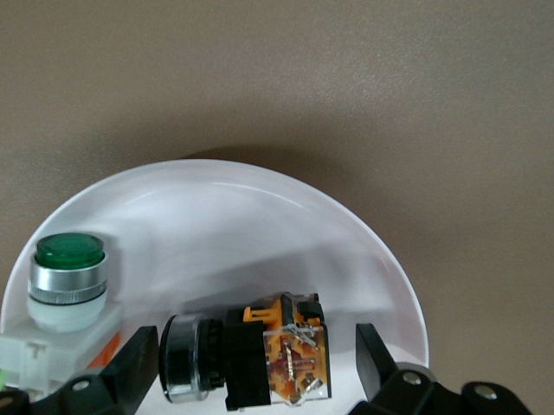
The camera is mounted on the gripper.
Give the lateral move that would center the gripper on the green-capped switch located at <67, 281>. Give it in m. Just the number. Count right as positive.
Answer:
-0.069
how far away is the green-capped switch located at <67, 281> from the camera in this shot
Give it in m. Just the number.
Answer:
0.125
